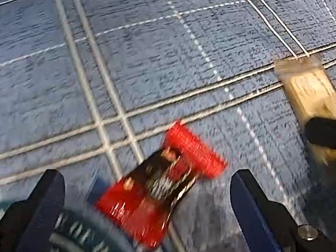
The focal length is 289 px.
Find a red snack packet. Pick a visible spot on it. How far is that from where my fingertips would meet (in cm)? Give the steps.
Where the fingertips would meet: at (145, 176), depth ≈ 13.1 cm
Red snack packet: at (163, 190), depth ≈ 13.7 cm
Ahead = object depth - fingertip depth = 13.7 - 13.1 = 0.6 cm
Right of the fingertips ≈ 0.9 cm
Down from the fingertips ≈ 0.9 cm
Straight-line distance = √(ahead² + right² + down²) = √(0.6² + 0.9² + 0.9²) = 1.4 cm
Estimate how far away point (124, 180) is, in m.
0.144
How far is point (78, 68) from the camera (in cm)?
18.7
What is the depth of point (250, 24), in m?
0.217
